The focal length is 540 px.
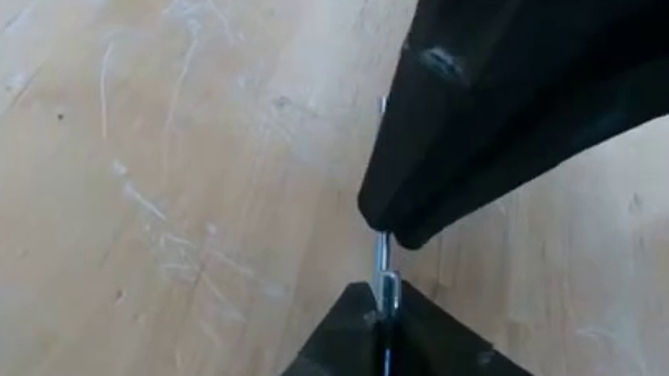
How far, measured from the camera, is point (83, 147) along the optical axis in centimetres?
10.8

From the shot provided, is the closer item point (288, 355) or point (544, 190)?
point (288, 355)

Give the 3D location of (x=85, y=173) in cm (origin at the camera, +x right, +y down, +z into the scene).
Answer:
(-5.0, -0.3, 10.5)

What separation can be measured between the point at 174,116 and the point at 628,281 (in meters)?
0.143

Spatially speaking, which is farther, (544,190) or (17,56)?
(544,190)

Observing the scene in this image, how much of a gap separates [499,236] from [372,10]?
0.084 m

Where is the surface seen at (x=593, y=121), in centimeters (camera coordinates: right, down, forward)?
(4.8, -1.2, 10.0)

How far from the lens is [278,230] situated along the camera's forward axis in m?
0.118

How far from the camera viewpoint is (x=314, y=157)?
0.134m

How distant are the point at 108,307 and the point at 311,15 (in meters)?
0.106

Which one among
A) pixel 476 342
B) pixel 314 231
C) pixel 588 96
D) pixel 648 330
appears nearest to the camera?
pixel 476 342

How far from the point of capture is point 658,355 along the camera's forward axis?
0.509ft

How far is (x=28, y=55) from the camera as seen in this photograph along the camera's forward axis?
113mm

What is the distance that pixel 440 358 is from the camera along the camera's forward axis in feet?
0.230

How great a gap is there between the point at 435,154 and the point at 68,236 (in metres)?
0.069

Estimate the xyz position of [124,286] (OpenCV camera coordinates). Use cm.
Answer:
(-3.9, 1.8, 9.7)

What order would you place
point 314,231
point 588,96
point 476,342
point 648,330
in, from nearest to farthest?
point 476,342, point 588,96, point 314,231, point 648,330

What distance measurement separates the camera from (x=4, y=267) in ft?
0.292

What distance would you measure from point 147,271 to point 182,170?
0.081ft

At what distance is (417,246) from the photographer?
0.370ft

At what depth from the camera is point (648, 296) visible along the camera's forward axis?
0.548ft

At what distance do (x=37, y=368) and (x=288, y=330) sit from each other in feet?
0.149

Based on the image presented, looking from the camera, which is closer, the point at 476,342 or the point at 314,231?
the point at 476,342
